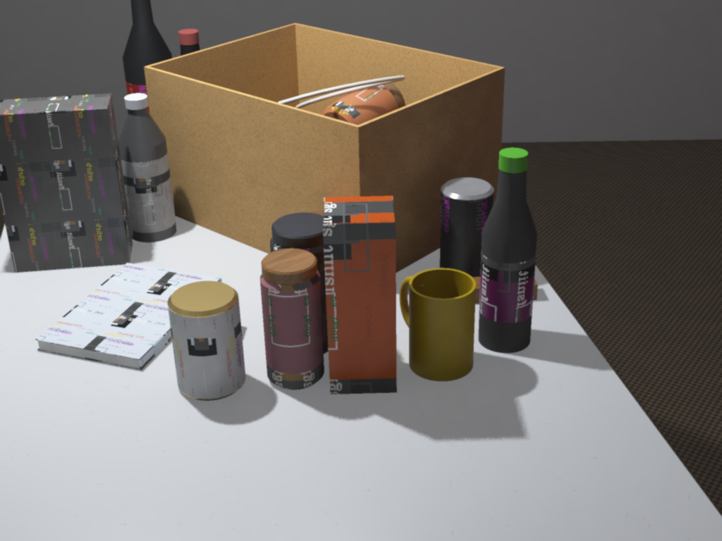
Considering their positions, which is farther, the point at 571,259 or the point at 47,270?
the point at 571,259

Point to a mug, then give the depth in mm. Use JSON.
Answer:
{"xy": [440, 322], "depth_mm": 1085}

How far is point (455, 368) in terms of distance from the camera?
1115 mm

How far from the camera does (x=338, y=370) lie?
3.568ft

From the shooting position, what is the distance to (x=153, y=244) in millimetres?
1435

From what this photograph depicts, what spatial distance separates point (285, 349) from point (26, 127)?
470mm

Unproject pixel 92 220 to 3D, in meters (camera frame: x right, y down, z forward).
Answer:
(-0.351, -0.066, 1.348)

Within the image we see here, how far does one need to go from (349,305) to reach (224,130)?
0.423 meters

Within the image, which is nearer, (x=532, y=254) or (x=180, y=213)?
(x=532, y=254)

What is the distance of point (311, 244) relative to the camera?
110.1 cm

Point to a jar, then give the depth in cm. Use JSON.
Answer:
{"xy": [292, 318], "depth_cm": 106.3}

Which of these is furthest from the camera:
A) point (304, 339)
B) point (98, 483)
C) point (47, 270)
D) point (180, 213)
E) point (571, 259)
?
point (571, 259)

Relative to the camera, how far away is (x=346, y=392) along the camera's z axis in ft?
3.610

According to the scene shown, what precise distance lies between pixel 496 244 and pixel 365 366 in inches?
7.60

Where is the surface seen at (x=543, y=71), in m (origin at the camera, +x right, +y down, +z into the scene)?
(0.709, -0.775, 4.003)

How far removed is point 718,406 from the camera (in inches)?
99.12

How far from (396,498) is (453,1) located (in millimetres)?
3193

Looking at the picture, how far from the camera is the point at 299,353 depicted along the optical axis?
108.4 cm

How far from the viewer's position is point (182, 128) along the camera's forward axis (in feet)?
4.689
